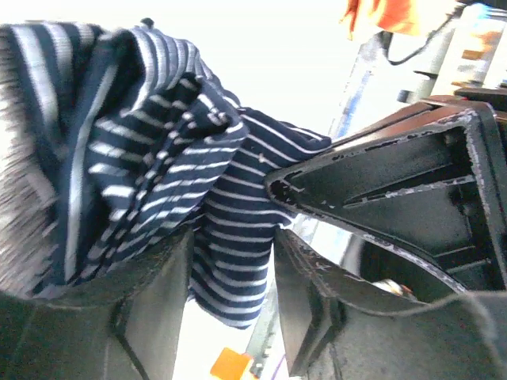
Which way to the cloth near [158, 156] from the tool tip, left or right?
Left
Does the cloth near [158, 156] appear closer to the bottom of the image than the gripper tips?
No
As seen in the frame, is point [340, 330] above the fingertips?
No
